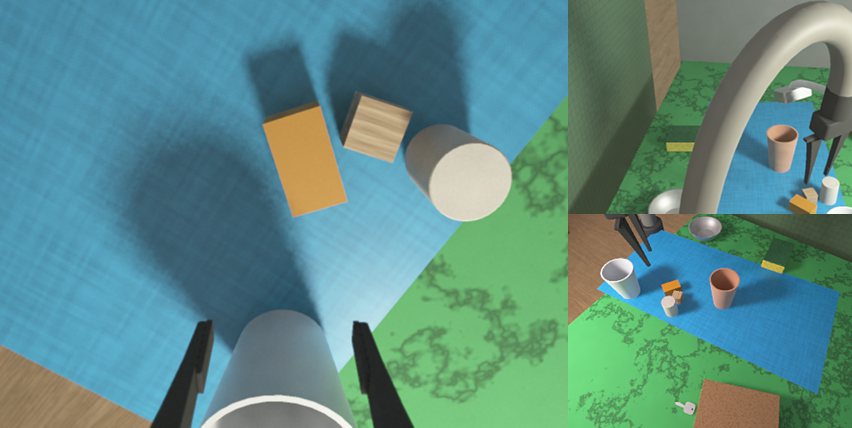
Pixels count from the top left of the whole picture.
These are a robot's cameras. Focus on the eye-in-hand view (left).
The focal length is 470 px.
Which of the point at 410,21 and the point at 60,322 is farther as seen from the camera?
the point at 60,322

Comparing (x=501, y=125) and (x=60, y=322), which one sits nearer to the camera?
(x=501, y=125)

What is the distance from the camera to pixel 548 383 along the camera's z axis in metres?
0.31

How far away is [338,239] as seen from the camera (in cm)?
28.2

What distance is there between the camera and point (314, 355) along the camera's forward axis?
25.1 cm

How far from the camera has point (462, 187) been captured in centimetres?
21.6

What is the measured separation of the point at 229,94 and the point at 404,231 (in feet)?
0.42

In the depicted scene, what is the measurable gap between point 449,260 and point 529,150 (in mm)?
76

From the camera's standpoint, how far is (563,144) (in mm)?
261

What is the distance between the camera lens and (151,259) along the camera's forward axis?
290 millimetres

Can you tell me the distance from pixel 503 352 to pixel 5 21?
34.6 cm

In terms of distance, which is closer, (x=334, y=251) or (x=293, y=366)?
(x=293, y=366)

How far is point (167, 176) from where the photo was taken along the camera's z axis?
27.2 cm

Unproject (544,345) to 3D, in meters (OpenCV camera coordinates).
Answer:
(0.166, 0.083, 0.302)

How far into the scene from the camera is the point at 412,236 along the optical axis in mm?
280

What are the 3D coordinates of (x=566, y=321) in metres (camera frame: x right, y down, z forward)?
(0.177, 0.067, 0.297)

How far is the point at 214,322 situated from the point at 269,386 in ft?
0.32
